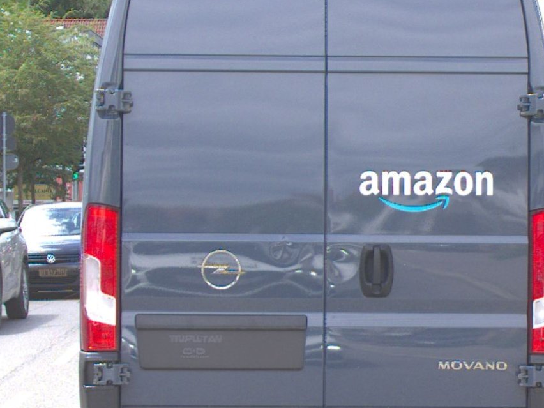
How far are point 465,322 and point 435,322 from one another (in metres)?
0.12

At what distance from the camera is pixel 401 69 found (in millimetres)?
8722

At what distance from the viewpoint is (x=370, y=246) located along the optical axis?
8716mm

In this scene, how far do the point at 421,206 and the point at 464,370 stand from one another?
67cm

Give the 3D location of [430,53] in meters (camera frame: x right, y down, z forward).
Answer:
(0.63, -0.60, 8.74)

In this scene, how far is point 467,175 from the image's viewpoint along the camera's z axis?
872 cm

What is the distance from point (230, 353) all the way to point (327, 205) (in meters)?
0.70

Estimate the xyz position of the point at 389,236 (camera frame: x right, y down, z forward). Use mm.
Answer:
(464, 128, 8664)

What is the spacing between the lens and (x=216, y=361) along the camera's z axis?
8.72m

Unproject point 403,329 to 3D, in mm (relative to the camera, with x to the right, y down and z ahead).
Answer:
(525, 498, 8696)

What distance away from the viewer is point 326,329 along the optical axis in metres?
8.70

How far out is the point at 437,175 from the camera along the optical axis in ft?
28.6

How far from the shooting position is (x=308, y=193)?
8.68m

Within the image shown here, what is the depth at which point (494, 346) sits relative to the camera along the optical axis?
870 centimetres

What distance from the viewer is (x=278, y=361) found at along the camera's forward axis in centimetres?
870

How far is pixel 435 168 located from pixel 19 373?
1124 cm

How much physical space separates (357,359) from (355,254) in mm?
416
